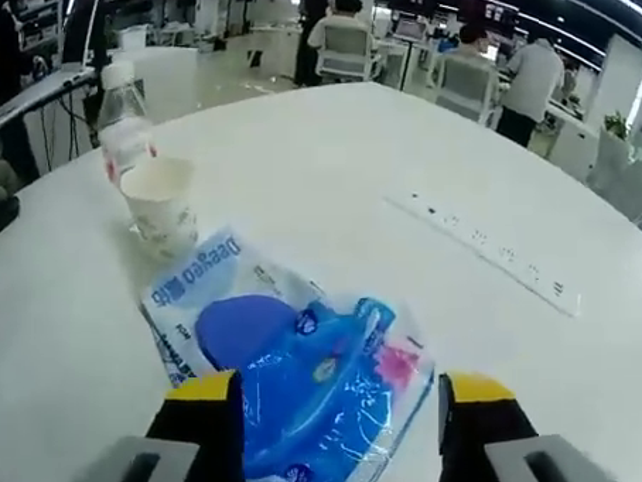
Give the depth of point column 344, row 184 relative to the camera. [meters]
Close to 0.393 meters.
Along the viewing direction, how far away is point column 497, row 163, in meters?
It's roughly 0.539 meters from the lens.
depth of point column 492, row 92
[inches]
It's roughly 69.8 inches from the lens.
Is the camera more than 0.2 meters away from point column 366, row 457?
Nope
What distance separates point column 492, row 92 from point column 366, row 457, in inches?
Roughly 94.9 inches.
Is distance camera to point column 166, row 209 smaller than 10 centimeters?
Nope
